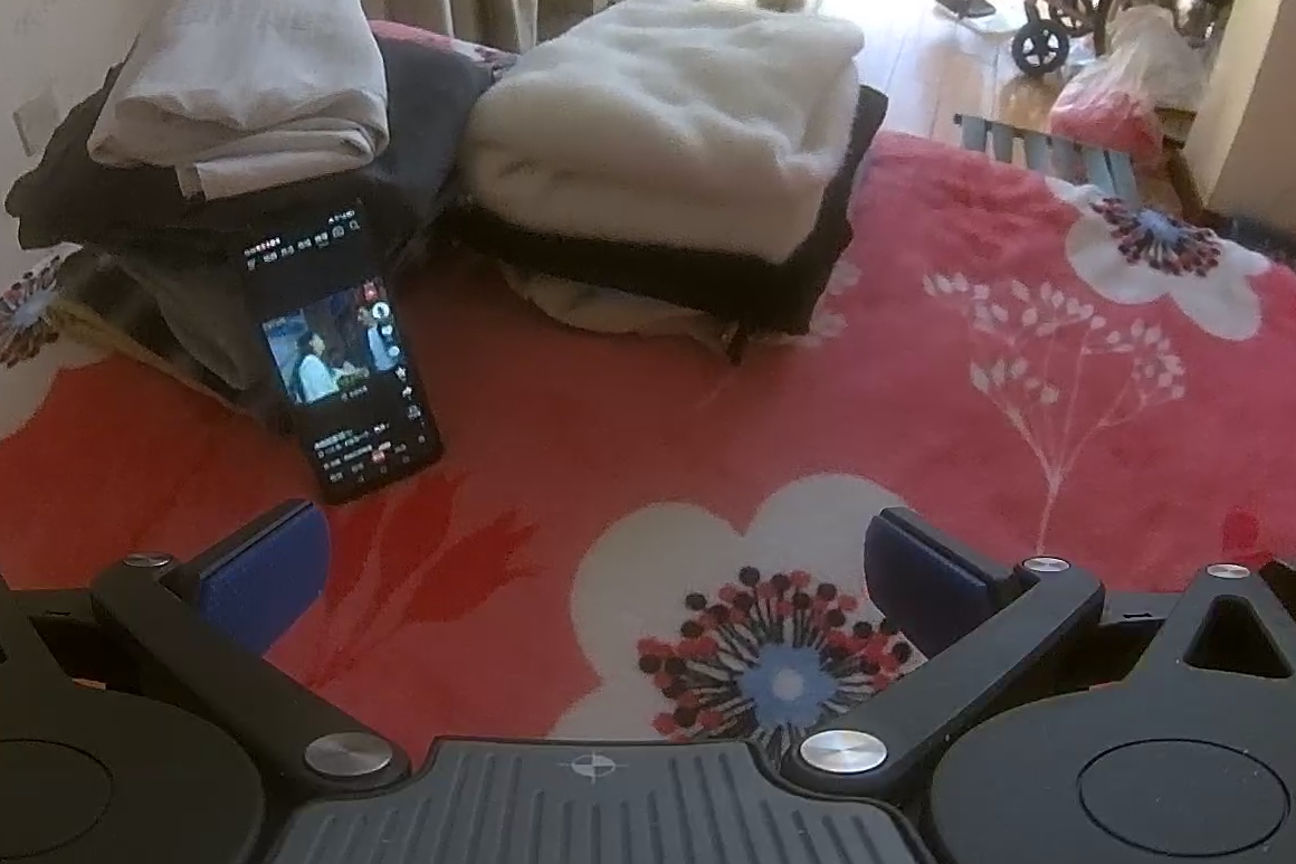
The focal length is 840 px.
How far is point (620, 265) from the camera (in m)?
0.50
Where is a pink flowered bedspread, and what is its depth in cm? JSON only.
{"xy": [1080, 379], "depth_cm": 50.0}
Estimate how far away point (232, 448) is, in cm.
46.3
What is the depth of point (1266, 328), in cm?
52.6
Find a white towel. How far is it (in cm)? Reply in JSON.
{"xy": [670, 122], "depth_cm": 45.8}
